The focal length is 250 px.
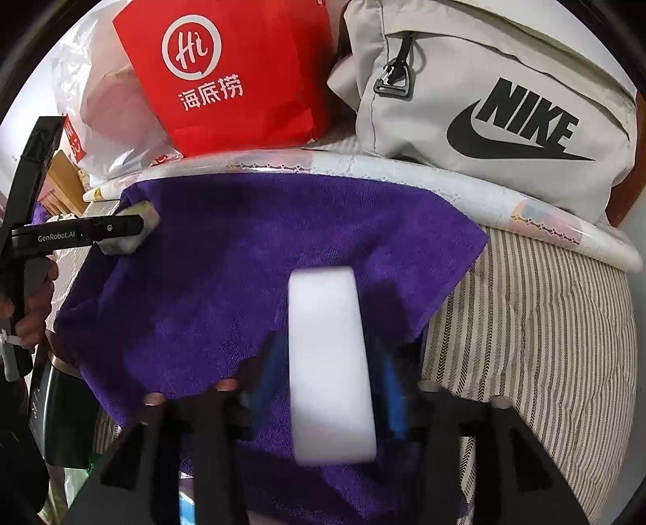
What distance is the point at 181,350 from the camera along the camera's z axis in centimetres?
15.2

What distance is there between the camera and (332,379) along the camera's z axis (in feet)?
0.291

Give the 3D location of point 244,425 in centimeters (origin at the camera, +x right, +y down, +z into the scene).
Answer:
(-2.5, 4.5, 6.1)

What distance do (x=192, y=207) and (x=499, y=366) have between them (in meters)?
0.290

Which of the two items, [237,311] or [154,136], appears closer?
[237,311]

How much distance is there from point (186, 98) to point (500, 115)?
32.1cm

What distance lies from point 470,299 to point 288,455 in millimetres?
155

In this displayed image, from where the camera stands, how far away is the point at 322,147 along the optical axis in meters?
0.257

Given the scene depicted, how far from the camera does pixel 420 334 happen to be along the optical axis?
114 millimetres

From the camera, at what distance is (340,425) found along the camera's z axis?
0.079 metres

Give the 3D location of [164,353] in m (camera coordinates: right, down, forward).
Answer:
(-0.123, 0.060, 0.152)

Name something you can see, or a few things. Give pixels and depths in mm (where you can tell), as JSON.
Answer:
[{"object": "grey Nike pouch", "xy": [497, 101], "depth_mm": 118}, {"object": "white foam block", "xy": [329, 355], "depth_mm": 94}, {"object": "striped quilted cover", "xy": [537, 343]}]

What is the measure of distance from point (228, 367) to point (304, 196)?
131 millimetres

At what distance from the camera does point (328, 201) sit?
174mm

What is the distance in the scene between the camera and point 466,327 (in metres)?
0.145

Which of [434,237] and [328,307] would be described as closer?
[328,307]

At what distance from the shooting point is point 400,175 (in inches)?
6.56

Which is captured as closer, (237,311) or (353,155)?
(237,311)
